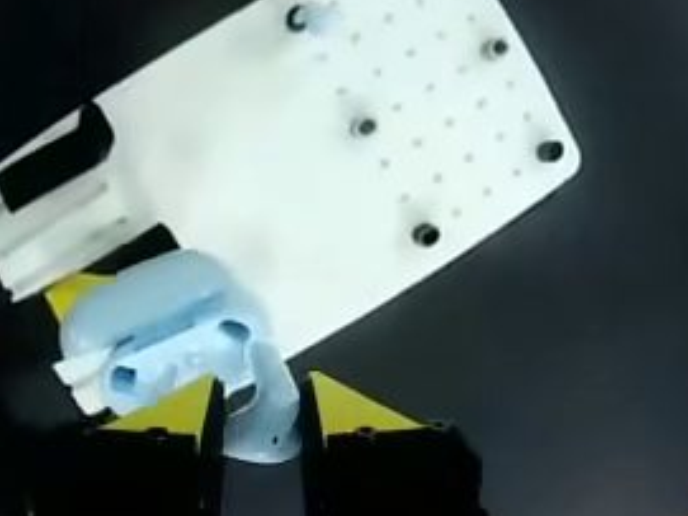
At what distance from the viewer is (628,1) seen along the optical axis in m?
0.272

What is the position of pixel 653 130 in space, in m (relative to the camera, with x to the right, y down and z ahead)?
(0.193, -0.071, 0.286)

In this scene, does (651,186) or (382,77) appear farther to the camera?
(651,186)

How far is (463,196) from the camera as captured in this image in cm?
26.6

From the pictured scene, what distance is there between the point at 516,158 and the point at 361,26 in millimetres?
104

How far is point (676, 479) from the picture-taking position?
34.0cm

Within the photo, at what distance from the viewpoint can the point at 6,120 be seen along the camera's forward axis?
231 millimetres

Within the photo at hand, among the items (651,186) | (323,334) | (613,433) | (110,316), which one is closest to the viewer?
(110,316)

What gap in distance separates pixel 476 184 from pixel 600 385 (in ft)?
0.520

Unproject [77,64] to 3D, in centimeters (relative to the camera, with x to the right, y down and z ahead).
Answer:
(-13.3, -9.5, 23.3)

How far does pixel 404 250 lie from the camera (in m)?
0.266

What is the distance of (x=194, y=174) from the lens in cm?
24.4

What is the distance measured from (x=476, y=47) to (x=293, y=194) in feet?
0.397

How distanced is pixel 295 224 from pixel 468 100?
107 mm

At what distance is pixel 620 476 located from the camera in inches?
12.87

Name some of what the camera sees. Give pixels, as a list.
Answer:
- small light blue earbud (262, 428)

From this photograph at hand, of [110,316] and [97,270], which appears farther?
[97,270]

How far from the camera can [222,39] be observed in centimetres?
23.6
